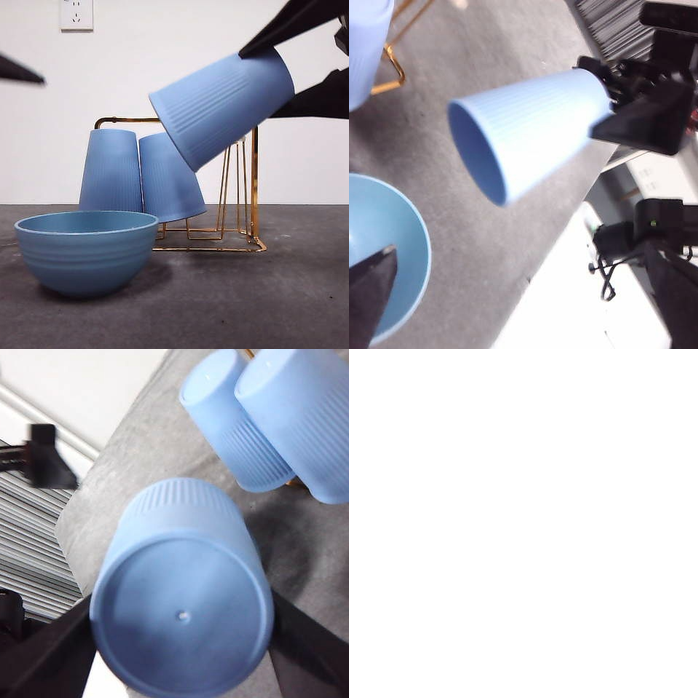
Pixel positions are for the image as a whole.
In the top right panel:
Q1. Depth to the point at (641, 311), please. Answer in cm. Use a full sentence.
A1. Looking through the camera, the point at (641, 311) is about 62.8 cm away.

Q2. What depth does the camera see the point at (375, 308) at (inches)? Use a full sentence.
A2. Measured from the camera, the point at (375, 308) is 4.2 in away.

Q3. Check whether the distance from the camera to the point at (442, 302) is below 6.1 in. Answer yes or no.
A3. no

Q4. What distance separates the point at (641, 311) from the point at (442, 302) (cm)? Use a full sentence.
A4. The 3D distance between the point at (641, 311) and the point at (442, 302) comes to 44.3 cm.

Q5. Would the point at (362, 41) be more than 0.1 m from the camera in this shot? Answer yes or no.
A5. yes

